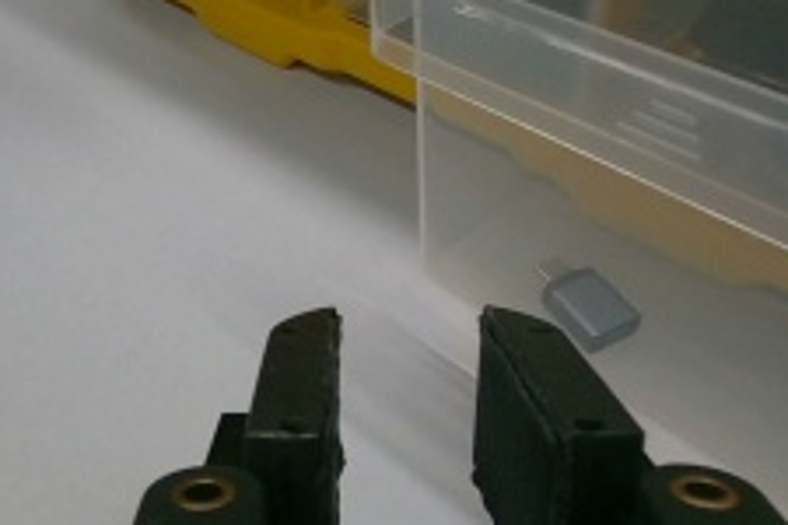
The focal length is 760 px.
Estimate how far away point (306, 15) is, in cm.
28.6
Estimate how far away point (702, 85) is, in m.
0.10
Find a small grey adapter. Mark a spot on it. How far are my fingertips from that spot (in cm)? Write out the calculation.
Where the fingertips would meet: pixel (405, 369), depth ~ 11.2 cm
Small grey adapter: pixel (593, 306), depth ~ 16.1 cm
Forward = object depth - fingertip depth = 16.1 - 11.2 = 4.9 cm
Right of the fingertips ~ 4.4 cm
Down from the fingertips ~ -1.0 cm
Distance = sqrt(forward**2 + right**2 + down**2) = sqrt(4.9**2 + 4.4**2 + (-1.0)**2) = 6.7 cm
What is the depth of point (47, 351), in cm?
21.7
